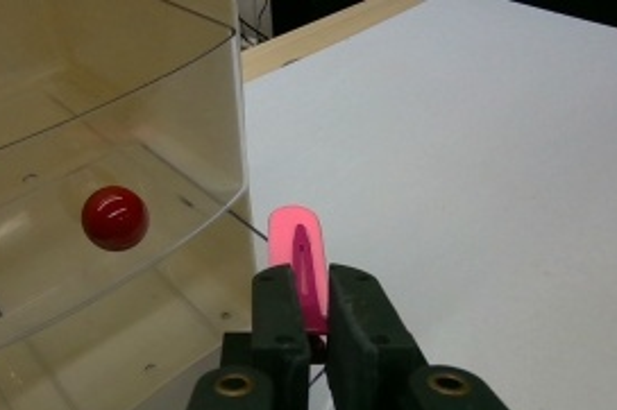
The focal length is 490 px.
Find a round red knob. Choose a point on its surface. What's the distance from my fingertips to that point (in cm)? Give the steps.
Where the fingertips would meet: pixel (314, 300), depth ≈ 11.2 cm
Round red knob: pixel (114, 216), depth ≈ 12.8 cm
Ahead = object depth − fingertip depth = 12.8 − 11.2 = 1.6 cm
Right of the fingertips ≈ -5.0 cm
Down from the fingertips ≈ -2.1 cm
Distance = √(ahead² + right² + down²) = √(1.6² + (-5.0)² + (-2.1)²) = 5.7 cm
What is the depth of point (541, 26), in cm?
53.5
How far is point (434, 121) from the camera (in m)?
0.409
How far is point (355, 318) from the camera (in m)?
0.085
